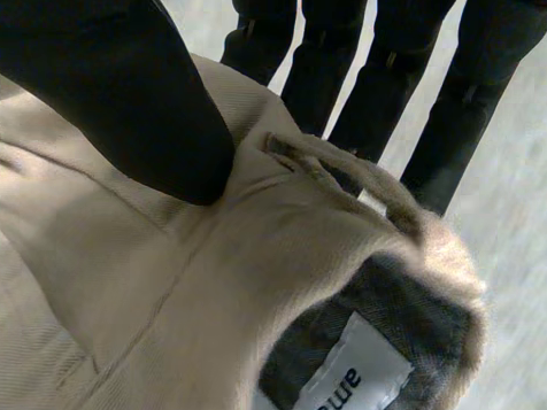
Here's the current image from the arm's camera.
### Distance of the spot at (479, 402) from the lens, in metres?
0.516 metres

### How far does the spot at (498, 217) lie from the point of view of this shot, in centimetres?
53.4 centimetres

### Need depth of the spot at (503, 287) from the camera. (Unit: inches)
20.5 inches

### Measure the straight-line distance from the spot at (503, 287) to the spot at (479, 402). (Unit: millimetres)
138 millimetres

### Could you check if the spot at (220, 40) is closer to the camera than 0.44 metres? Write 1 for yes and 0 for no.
0

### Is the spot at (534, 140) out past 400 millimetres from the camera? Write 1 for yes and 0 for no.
1

